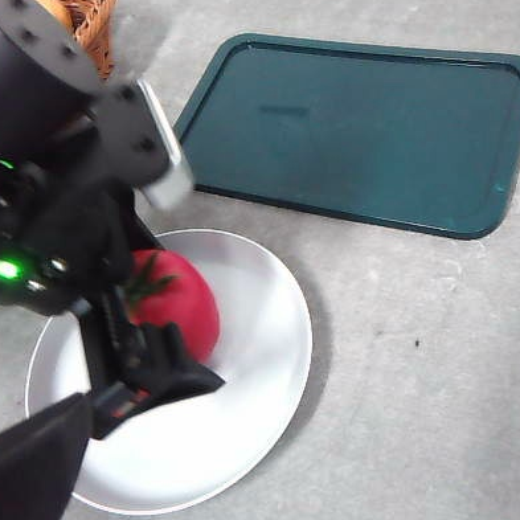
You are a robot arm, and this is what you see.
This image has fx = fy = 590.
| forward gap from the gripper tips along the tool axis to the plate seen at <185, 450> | 18.7 centimetres |
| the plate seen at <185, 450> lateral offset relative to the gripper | left by 7.4 centimetres |
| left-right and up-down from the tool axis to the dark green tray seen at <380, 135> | right by 5.3 centimetres / up by 0.2 centimetres |
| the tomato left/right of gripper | left |
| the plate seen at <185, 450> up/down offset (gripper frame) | down by 15.8 centimetres |
